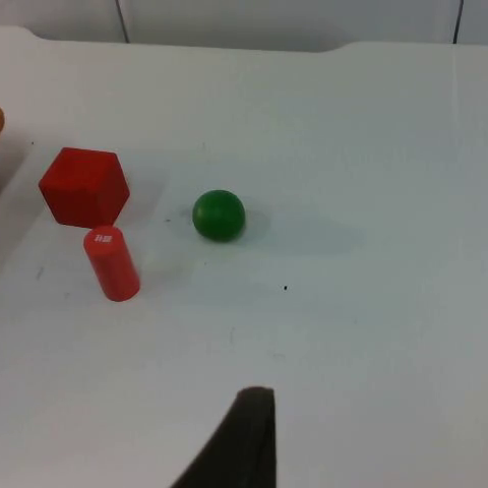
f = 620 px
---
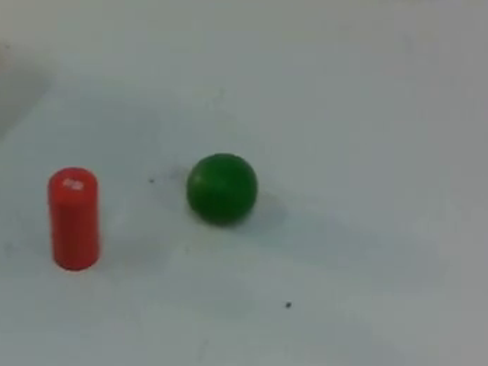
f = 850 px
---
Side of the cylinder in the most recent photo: left.
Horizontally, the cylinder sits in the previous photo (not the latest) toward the left.
